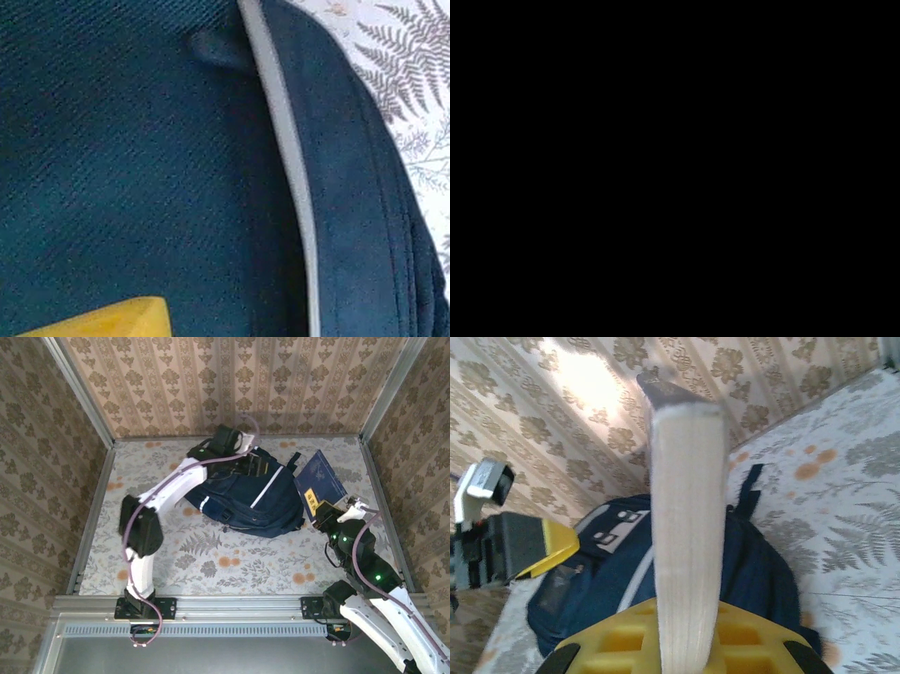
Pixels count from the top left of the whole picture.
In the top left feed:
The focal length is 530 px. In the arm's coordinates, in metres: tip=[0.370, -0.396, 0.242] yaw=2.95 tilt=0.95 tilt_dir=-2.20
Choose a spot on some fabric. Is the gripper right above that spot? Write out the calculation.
Fabric: at (137, 153)
Going straight down, the gripper lands at: (174, 327)
Gap right in the picture ~ -0.016 m
Gap up in the picture ~ 0.055 m
Picture right, in the arm's axes = (cos(yaw), sin(yaw)) = (cos(2.95), sin(2.95)) = (-0.982, 0.190)
Picture up, in the arm's axes = (-sin(yaw), cos(yaw)) = (-0.190, -0.982)
Move = gap right * picture right + gap up * picture up = -0.016 * (-0.982, 0.190) + 0.055 * (-0.190, -0.982) = (0.005, -0.057) m
Target = tip + move = (0.370, -0.396) + (0.005, -0.057) = (0.375, -0.453) m
Length of the move = sqrt(0.005**2 + (-0.057)**2) = 0.057 m
Lined up (within 0.02 m)? 0.057 >= 0.02, so no
